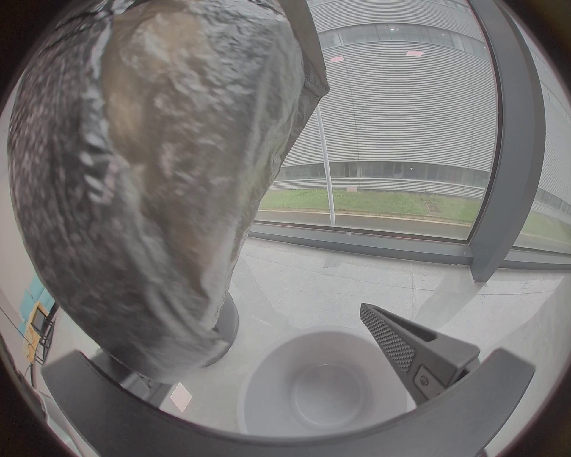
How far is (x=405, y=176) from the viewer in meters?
0.403

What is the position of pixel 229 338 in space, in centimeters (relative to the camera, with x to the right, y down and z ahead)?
(-16.6, 32.8, 39.5)

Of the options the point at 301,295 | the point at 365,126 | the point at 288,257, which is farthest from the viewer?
the point at 288,257

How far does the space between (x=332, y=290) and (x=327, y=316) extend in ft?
0.305

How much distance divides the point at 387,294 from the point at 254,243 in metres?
0.639

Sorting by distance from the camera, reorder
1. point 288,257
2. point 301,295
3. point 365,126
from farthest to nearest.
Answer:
point 288,257
point 301,295
point 365,126

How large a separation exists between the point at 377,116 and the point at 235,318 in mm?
750

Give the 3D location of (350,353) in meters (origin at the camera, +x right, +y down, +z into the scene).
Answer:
(0.112, 0.211, 0.210)

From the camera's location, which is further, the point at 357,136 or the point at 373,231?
the point at 373,231

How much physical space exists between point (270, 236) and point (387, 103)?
701 mm

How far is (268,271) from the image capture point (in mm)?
630

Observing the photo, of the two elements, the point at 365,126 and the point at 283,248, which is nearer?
the point at 365,126

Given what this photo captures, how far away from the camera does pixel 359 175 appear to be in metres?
0.477

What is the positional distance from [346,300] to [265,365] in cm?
35.1

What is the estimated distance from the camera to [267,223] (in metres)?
0.839

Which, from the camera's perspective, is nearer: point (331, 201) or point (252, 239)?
point (331, 201)

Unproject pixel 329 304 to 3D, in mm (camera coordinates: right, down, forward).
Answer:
(143, 240, 454)

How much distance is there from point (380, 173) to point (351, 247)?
0.971 feet

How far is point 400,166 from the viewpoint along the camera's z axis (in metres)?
0.392

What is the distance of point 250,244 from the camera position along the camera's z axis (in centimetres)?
80.7

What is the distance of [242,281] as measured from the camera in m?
0.620

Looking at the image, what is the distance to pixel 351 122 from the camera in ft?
1.259

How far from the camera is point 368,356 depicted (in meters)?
0.179
